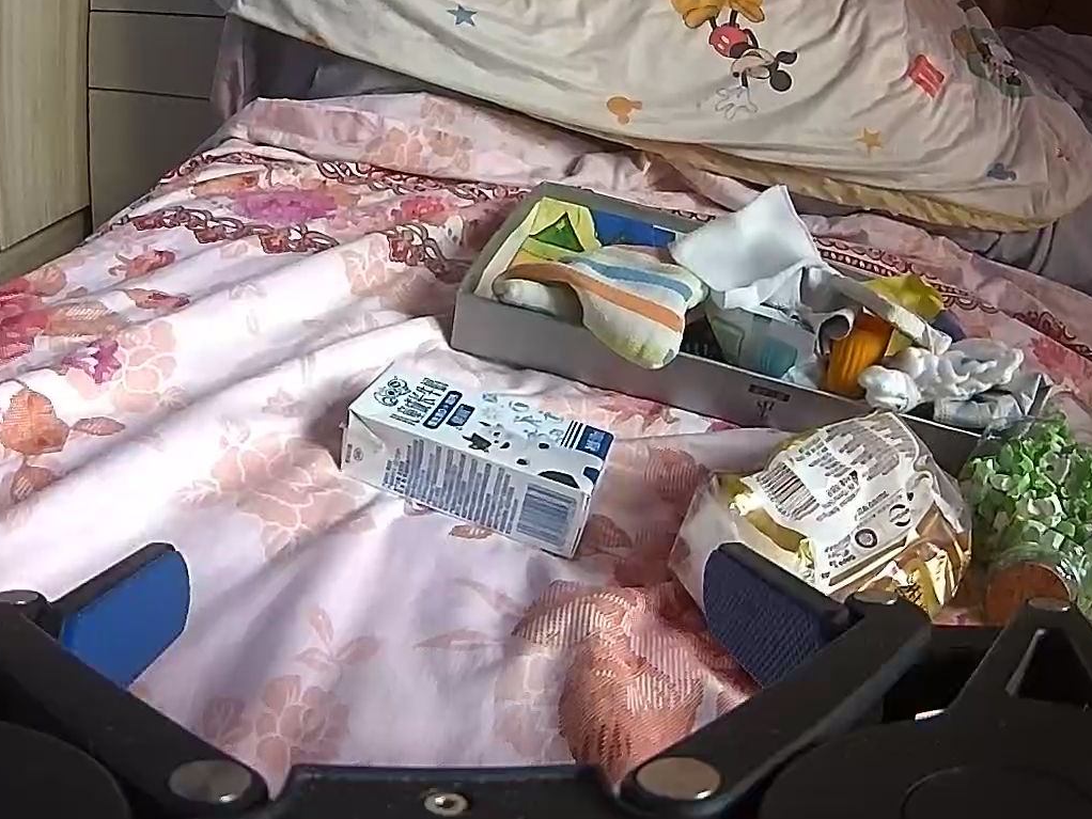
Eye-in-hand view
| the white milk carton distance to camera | 333 millimeters |
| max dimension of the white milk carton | 111 millimeters |
